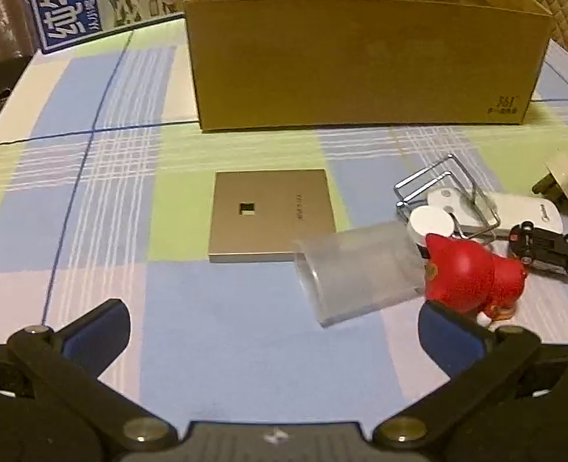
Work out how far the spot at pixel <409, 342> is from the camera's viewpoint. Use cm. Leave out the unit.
25.6
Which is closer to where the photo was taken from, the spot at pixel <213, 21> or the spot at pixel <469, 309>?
spot at pixel <469, 309>
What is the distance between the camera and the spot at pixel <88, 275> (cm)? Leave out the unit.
28.8
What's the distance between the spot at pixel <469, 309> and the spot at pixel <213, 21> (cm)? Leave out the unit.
27.8
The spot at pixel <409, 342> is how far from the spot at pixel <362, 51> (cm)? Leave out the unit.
23.3
